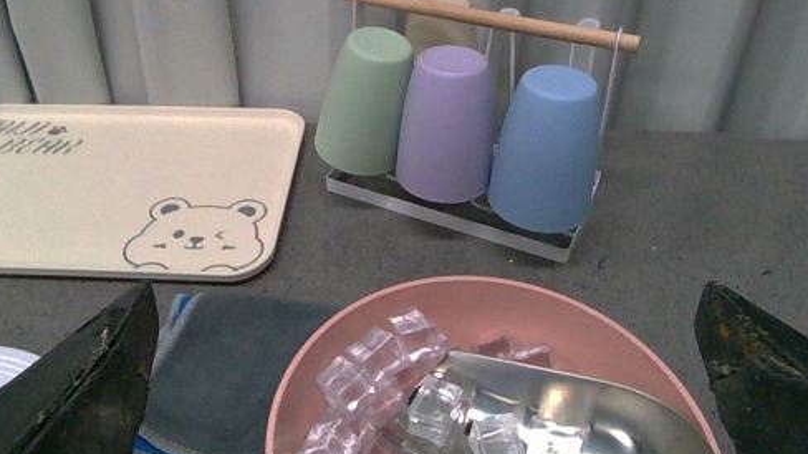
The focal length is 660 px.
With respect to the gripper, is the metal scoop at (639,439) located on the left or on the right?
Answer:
Right.
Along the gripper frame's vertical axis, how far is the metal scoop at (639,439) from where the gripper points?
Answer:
Down 19.0 centimeters.
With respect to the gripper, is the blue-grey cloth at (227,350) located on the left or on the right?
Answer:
Left.
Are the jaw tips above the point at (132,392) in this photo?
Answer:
Yes.
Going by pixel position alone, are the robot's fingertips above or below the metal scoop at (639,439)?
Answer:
Above.
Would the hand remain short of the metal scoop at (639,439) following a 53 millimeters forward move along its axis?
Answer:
Yes.
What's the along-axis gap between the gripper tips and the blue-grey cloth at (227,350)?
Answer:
Approx. 24.0 centimeters.
